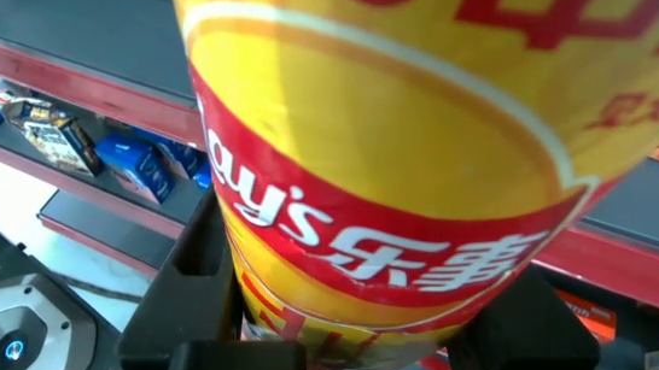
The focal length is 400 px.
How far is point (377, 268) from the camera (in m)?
0.06
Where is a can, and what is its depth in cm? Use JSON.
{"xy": [438, 88], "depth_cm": 3.8}
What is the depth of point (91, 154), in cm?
76.8
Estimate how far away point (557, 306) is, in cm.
8.0
